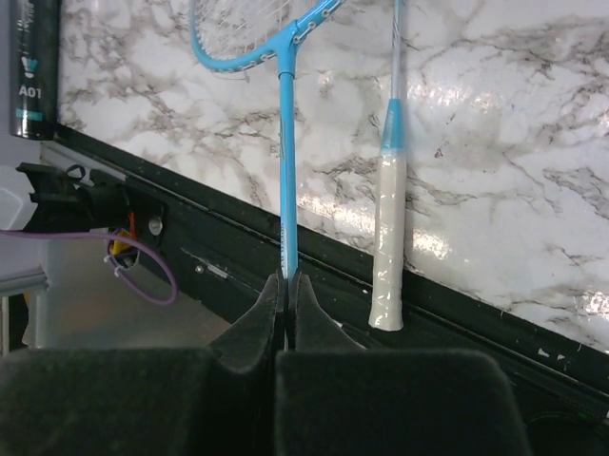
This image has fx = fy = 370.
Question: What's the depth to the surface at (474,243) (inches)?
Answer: That's 12.3 in.

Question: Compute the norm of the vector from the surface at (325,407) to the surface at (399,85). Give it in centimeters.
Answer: Best guess: 34.1 cm.

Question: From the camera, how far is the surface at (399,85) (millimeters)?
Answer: 330 mm from the camera.

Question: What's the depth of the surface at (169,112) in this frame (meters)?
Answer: Estimated at 0.502 m.

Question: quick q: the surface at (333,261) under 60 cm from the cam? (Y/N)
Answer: Y

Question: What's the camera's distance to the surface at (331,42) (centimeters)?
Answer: About 36.0 cm from the camera.

